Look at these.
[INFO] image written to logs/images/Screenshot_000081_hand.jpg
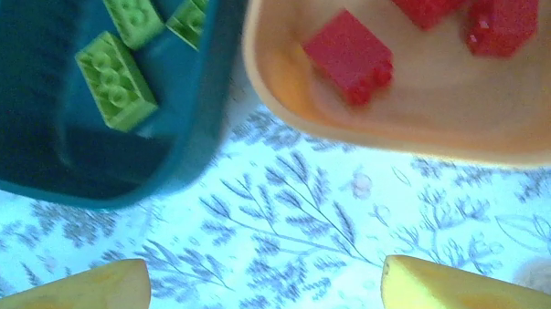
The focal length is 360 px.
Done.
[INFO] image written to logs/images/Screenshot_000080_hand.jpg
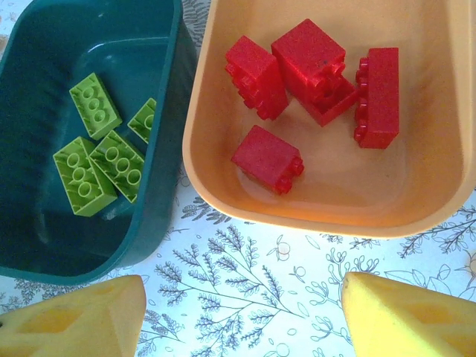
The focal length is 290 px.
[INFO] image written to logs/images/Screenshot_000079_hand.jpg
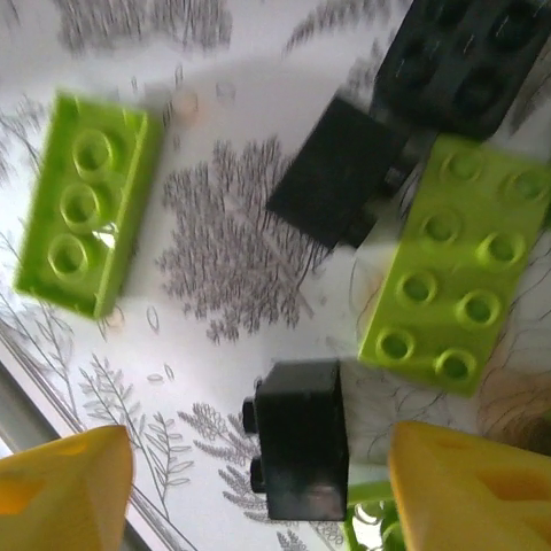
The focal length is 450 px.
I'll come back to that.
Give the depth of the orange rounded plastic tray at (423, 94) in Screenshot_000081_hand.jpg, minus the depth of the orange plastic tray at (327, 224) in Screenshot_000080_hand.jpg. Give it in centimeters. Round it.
5 cm.
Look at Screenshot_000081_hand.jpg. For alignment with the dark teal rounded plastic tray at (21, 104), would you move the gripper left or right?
Left.
